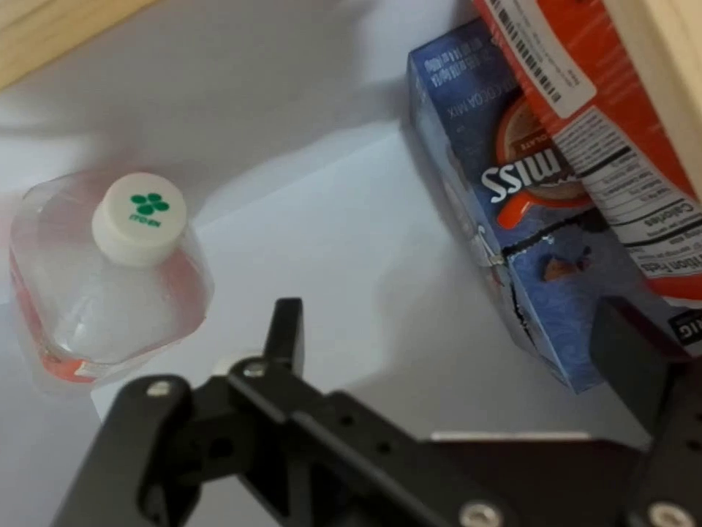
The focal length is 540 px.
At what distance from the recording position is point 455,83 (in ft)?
0.884

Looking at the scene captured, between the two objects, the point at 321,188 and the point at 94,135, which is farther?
the point at 321,188

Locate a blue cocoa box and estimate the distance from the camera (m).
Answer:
(544, 241), 0.262 m

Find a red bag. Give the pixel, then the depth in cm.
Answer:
(595,96), 19.0 cm

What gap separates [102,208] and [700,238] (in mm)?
217

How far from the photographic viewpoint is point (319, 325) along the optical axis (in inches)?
17.14

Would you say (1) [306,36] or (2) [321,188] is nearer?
(1) [306,36]

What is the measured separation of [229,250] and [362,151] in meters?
0.135

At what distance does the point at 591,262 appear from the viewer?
0.259 m

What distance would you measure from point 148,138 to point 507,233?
0.575 feet

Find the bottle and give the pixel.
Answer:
(106, 293)

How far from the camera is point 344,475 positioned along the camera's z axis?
83 mm

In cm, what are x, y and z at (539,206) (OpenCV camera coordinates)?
(9.2, -2.8, 26.2)

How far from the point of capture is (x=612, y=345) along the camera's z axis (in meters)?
0.148

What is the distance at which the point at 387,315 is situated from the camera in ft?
1.407

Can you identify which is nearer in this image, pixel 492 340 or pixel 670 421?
pixel 670 421

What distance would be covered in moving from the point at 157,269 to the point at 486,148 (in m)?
0.166

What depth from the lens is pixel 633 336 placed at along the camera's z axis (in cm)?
13.7

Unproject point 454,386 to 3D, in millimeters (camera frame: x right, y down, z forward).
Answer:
(81, 97, 423)

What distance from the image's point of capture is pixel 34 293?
0.230 metres
